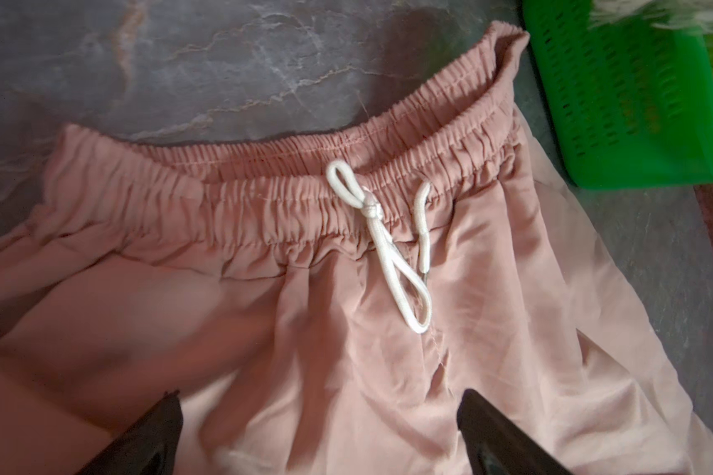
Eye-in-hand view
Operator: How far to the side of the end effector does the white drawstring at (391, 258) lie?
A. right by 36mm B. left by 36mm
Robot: A.
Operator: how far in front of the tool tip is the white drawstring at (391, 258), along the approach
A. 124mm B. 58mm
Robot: B.
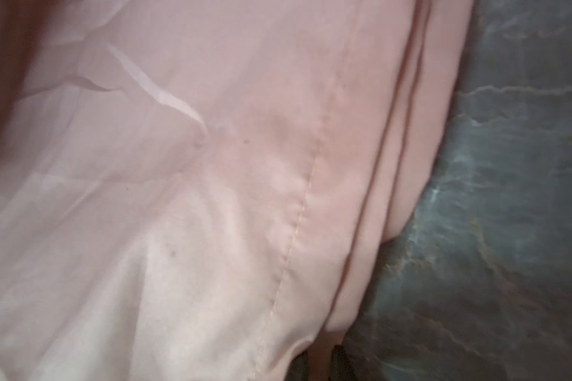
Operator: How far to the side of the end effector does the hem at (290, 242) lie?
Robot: left by 7mm
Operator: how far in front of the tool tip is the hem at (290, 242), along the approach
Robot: 10mm
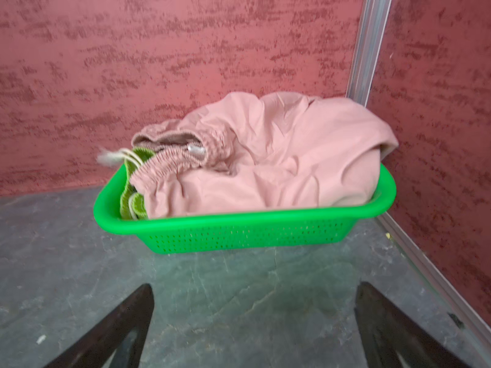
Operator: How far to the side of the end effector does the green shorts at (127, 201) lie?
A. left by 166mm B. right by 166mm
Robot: A.
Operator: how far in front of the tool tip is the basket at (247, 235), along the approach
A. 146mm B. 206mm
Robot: A.
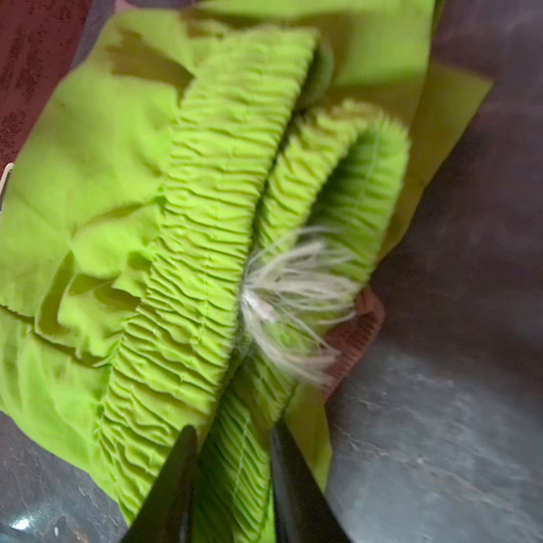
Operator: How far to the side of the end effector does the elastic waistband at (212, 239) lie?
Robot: left by 4mm
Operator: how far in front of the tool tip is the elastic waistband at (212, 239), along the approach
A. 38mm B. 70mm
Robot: A.
